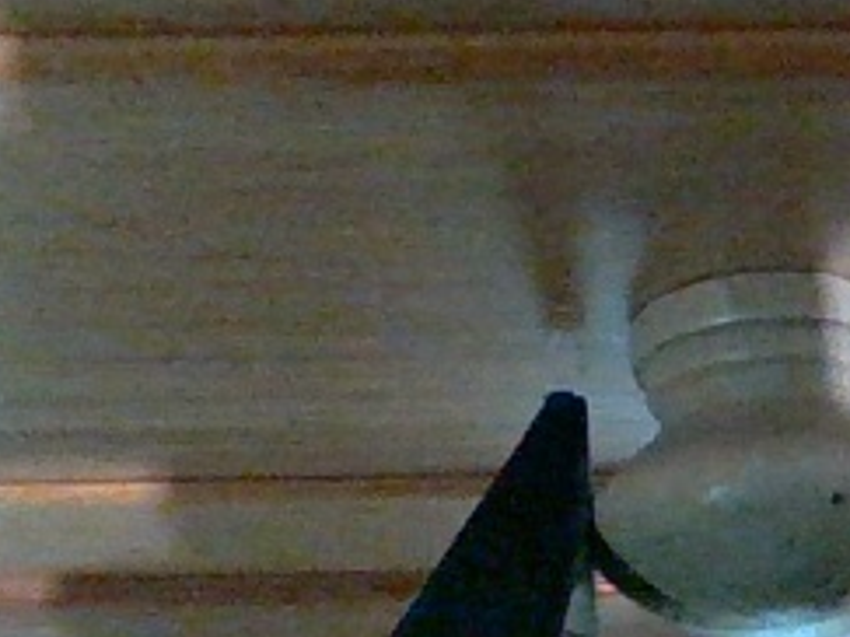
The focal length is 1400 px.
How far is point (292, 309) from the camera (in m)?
0.089
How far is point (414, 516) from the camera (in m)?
0.134
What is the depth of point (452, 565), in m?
0.078
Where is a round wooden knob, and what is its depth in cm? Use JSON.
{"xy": [778, 512], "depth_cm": 8.0}
